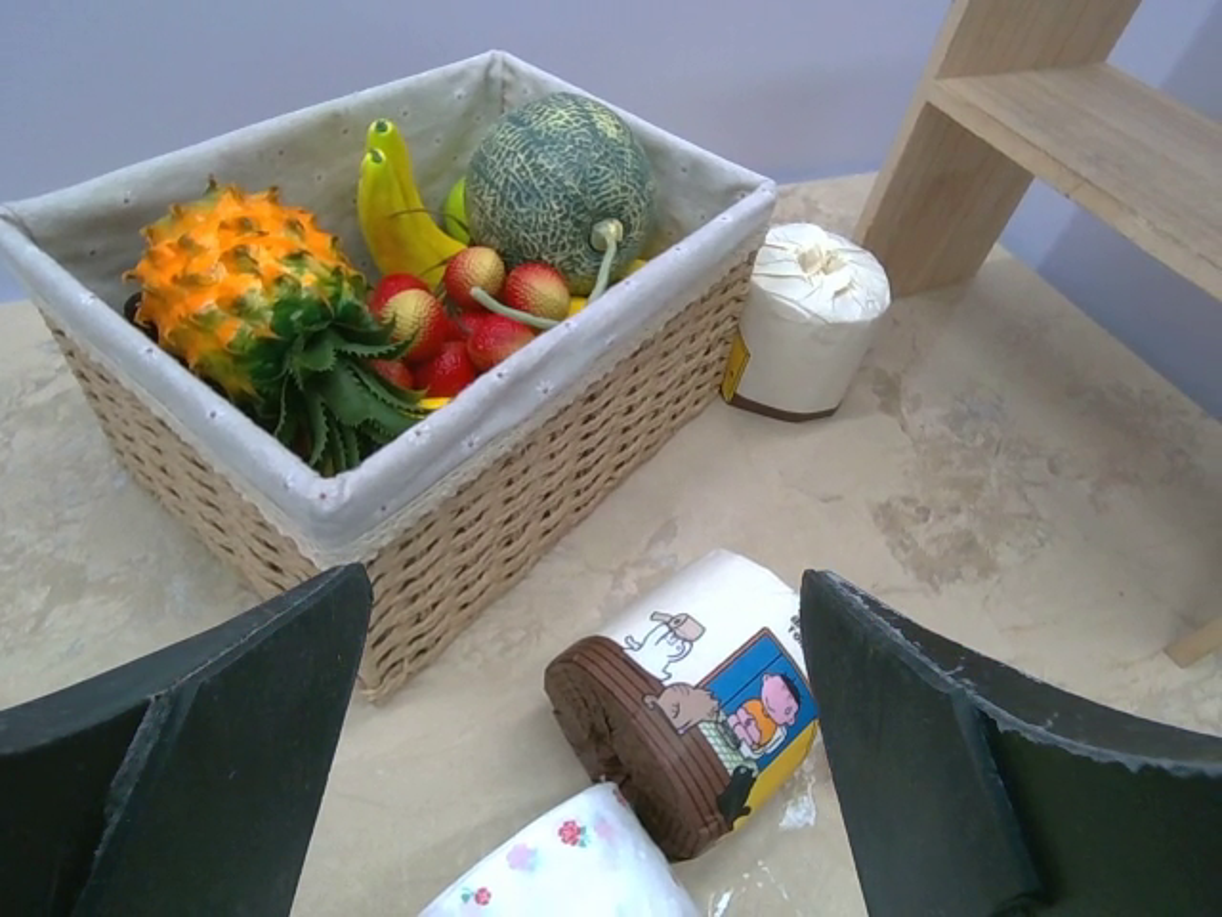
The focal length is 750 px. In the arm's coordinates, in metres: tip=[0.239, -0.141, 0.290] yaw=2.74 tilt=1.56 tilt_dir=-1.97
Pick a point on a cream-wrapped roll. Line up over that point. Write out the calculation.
Cream-wrapped roll: at (821, 291)
Going straight down, the gripper lands at: (544, 834)
Gap right in the image ~ 0.168 m
Gap up in the image ~ 0.347 m
Image right, in the arm's axes = (cos(yaw), sin(yaw)) = (cos(2.74), sin(2.74)) = (-0.920, 0.391)
Image up, in the arm's axes = (-sin(yaw), cos(yaw)) = (-0.391, -0.920)
Move = gap right * image right + gap up * image up = 0.168 * (-0.920, 0.391) + 0.347 * (-0.391, -0.920) = (-0.290, -0.254) m
New position = tip + move = (0.239, -0.141) + (-0.290, -0.254) = (-0.051, -0.395) m
Distance to move = sqrt((-0.290)**2 + (-0.254)**2) = 0.386 m
Lined up already (within 0.02 m)? 0.386 >= 0.02, so no
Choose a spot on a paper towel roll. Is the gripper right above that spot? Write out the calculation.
Paper towel roll: at (684, 705)
Going straight down, the gripper lands at: (544, 834)
Gap right in the image ~ 0.057 m
Gap up in the image ~ 0.052 m
Image right, in the arm's axes = (cos(yaw), sin(yaw)) = (cos(2.74), sin(2.74)) = (-0.920, 0.391)
Image up, in the arm's axes = (-sin(yaw), cos(yaw)) = (-0.391, -0.920)
Move = gap right * image right + gap up * image up = 0.057 * (-0.920, 0.391) + 0.052 * (-0.391, -0.920) = (-0.073, -0.026) m
New position = tip + move = (0.239, -0.141) + (-0.073, -0.026) = (0.166, -0.167) m
Distance to move = sqrt((-0.073)**2 + (-0.026)**2) = 0.077 m
Lined up (within 0.02 m)? 0.077 >= 0.02, so no
